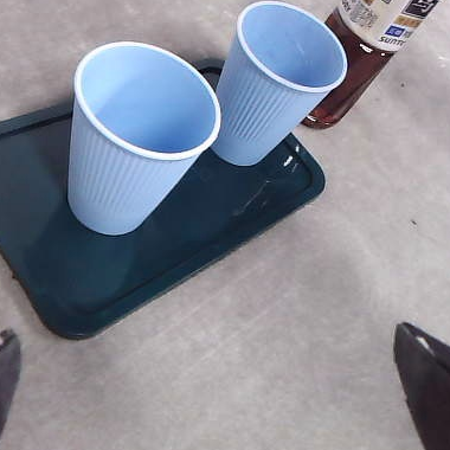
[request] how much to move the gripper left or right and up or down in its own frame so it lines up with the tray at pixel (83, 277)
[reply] Left 82 mm, then down 90 mm
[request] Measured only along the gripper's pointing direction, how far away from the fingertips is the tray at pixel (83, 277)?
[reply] 205 mm
